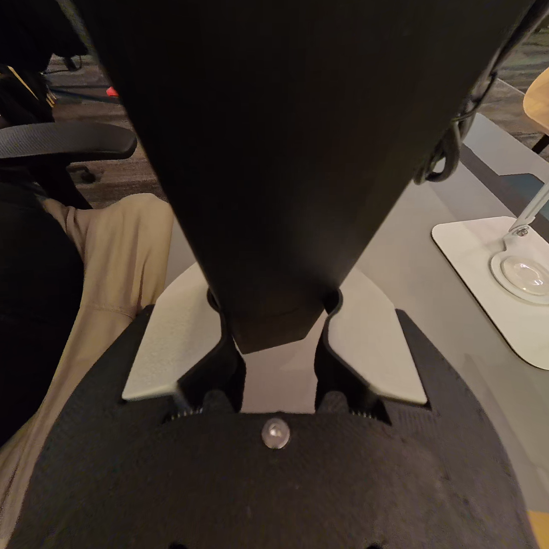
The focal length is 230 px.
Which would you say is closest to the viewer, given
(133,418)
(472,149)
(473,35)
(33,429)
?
(473,35)

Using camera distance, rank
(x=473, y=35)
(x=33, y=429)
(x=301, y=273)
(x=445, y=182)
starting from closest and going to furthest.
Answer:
(x=473, y=35) < (x=301, y=273) < (x=33, y=429) < (x=445, y=182)

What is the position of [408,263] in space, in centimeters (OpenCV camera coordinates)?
(19.6, -1.7, 33.7)

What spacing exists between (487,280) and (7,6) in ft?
2.030

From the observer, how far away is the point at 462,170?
0.464m

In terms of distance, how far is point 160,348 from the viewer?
0.234 ft

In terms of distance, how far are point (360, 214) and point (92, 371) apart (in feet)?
0.279

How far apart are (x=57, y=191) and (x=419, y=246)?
630 millimetres

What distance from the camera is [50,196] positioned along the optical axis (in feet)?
1.406

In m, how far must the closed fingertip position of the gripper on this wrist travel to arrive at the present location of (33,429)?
0.302

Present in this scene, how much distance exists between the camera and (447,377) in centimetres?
6.5

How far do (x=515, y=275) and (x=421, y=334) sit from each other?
14.30 inches

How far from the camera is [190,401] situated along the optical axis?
65 millimetres

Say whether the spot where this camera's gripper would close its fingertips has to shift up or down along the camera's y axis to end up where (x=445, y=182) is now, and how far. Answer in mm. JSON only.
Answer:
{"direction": "up", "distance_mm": 167}

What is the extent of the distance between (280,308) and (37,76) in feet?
6.103

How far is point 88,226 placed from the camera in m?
0.355

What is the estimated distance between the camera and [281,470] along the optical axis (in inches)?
1.73

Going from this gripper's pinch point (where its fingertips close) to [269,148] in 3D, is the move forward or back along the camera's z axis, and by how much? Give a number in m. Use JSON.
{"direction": "back", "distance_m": 0.103}

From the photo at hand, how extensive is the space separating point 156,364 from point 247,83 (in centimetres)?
7.0

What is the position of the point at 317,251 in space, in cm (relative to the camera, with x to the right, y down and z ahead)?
(1.3, -0.7, 6.9)

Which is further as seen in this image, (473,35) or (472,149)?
(472,149)

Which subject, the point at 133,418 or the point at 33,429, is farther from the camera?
the point at 33,429

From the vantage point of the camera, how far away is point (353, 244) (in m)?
0.071

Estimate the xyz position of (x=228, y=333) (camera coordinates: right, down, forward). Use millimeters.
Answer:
(-16, 20, 79)

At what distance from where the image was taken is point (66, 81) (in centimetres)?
238.4

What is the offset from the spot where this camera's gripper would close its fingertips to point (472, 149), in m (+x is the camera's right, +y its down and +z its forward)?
(0.438, -0.265, 0.365)

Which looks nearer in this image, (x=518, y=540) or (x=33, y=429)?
(x=518, y=540)
